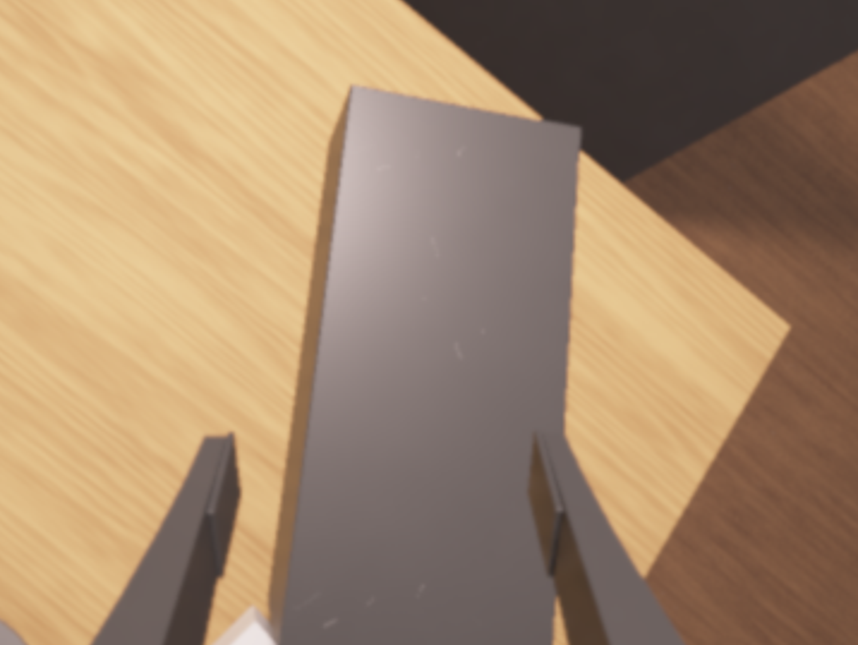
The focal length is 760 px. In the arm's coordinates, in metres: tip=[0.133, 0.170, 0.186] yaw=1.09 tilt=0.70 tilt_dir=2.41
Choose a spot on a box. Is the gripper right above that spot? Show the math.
Box: pixel (427, 387)
Spot straight below the gripper: (280, 424)
Gap right in the picture ≈ 0.055 m
Gap up in the picture ≈ 0.016 m
Picture right, in the arm's axes = (cos(yaw), sin(yaw)) = (cos(1.09), sin(1.09)) = (0.462, 0.887)
Picture up, in the arm's axes = (-sin(yaw), cos(yaw)) = (-0.887, 0.462)
Move = gap right × picture right + gap up × picture up = 0.055 × (0.462, 0.887) + 0.016 × (-0.887, 0.462) = (0.011, 0.056) m
Goal = tip + move = (0.133, 0.170) + (0.011, 0.056) = (0.144, 0.226) m
Distance to move = √(0.011² + 0.056²) = 0.057 m
Lined up (within 0.02 m)? 0.057 ≥ 0.02, so no
